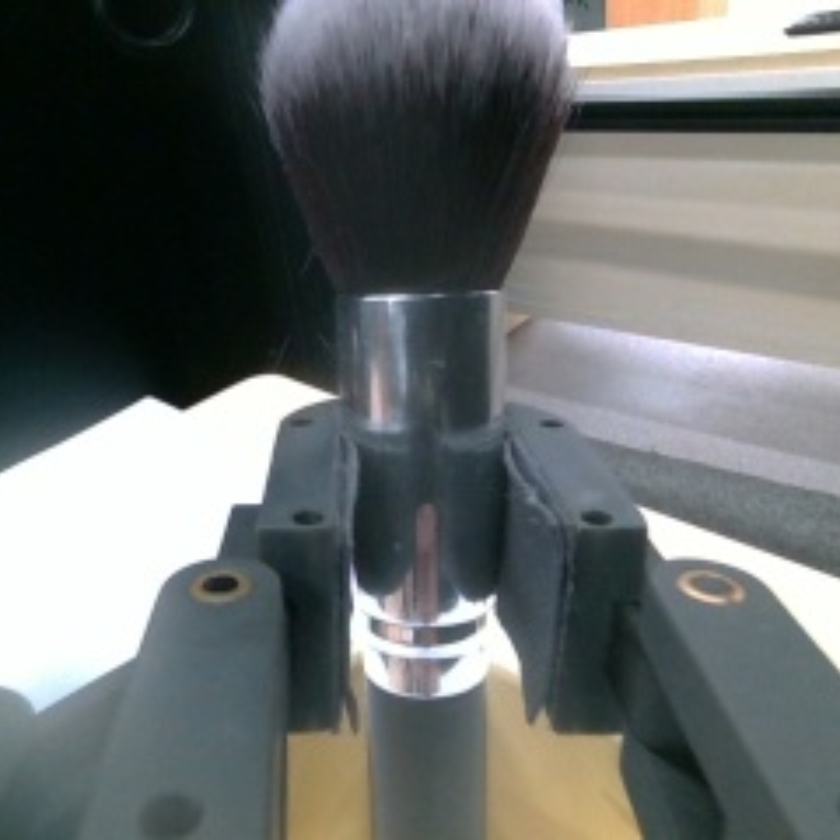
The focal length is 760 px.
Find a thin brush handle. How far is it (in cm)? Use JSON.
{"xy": [428, 733], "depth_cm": 8.8}
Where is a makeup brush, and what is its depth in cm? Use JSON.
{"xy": [411, 85], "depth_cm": 6.4}
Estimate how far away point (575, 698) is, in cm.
7.9
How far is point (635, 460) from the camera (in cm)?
154.4
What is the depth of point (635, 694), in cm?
7.3
